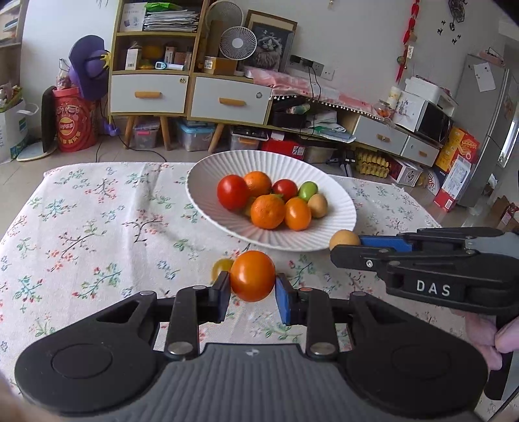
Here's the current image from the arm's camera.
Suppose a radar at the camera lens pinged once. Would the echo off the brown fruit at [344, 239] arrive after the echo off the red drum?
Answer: No.
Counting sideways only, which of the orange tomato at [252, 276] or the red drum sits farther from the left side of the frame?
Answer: The orange tomato.
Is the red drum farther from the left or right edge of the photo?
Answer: Right.
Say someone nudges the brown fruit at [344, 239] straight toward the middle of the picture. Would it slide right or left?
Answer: Left.
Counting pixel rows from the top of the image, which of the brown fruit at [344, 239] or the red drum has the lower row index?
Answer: The red drum.
